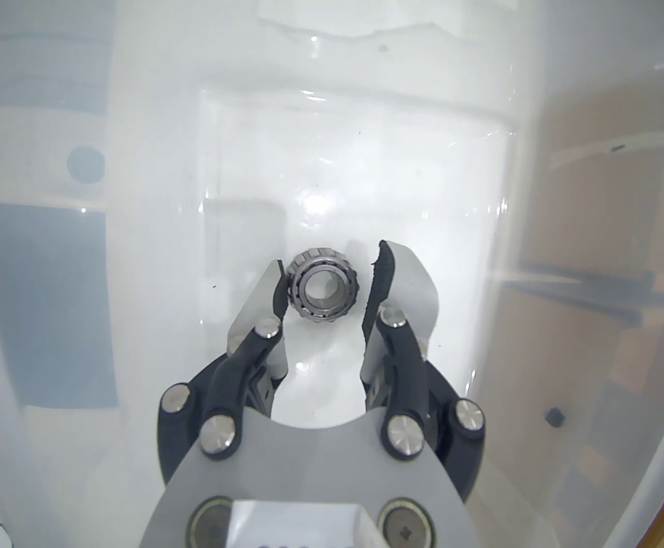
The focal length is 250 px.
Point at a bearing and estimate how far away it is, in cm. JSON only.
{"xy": [323, 284], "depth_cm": 13.0}
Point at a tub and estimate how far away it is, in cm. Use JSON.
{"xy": [414, 171], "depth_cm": 13.2}
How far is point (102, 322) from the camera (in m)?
0.124
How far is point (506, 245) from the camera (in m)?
0.143
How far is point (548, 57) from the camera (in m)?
0.124
